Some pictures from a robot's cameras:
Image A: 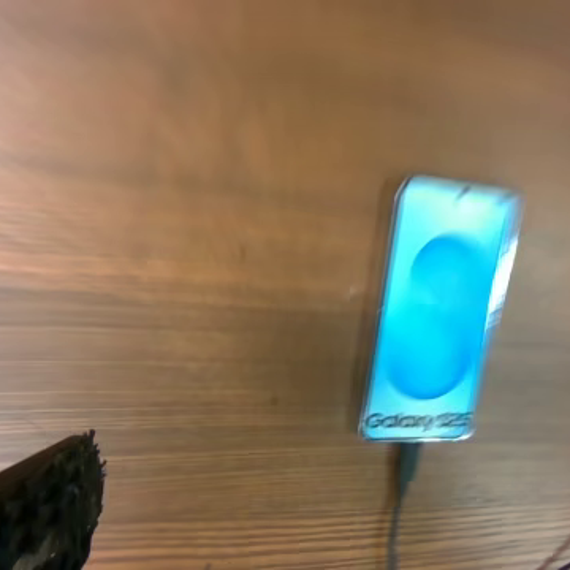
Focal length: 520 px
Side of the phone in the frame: right.
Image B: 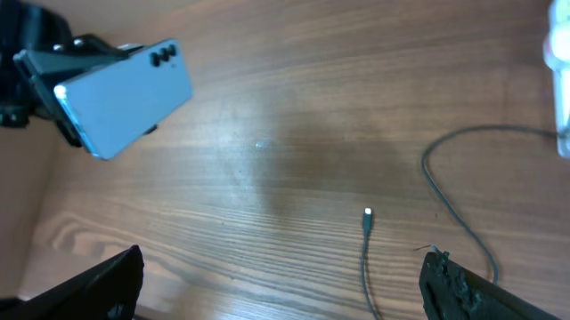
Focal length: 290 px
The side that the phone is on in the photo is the left.
